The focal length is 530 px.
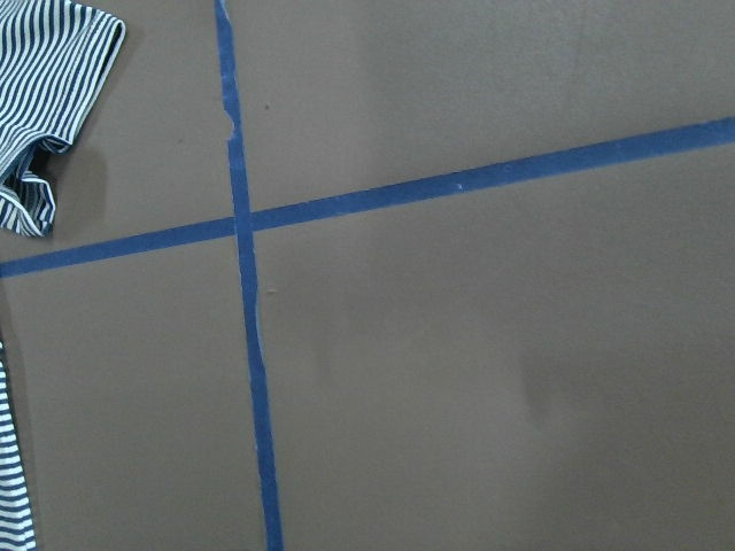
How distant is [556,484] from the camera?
0.738 ft

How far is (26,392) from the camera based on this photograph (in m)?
0.32

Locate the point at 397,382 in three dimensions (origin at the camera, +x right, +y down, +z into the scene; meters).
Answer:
(0.014, 0.051, 0.248)

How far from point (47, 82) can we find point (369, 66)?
20.8 centimetres

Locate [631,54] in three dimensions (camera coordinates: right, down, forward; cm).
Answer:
(11.0, -9.2, 22.3)

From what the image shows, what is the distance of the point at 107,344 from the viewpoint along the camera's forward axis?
0.990 ft

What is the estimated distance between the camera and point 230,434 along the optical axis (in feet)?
0.90

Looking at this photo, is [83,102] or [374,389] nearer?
[374,389]

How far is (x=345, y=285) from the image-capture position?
25.8 centimetres

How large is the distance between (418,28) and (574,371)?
0.17 m

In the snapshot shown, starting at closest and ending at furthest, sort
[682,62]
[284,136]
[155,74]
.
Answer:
1. [682,62]
2. [284,136]
3. [155,74]

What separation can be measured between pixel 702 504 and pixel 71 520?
0.32 metres

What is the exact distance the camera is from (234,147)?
280 millimetres

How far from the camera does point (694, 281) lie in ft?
0.70

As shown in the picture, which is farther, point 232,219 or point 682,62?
point 232,219

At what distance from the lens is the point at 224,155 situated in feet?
0.93

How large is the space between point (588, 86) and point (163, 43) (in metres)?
0.23

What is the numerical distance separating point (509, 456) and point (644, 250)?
0.342ft

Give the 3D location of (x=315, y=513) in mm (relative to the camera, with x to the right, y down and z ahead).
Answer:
(-26, 117, 258)

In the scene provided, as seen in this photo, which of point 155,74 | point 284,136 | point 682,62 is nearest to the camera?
point 682,62

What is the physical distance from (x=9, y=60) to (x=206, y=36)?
5.83 inches

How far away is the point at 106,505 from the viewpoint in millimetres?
297
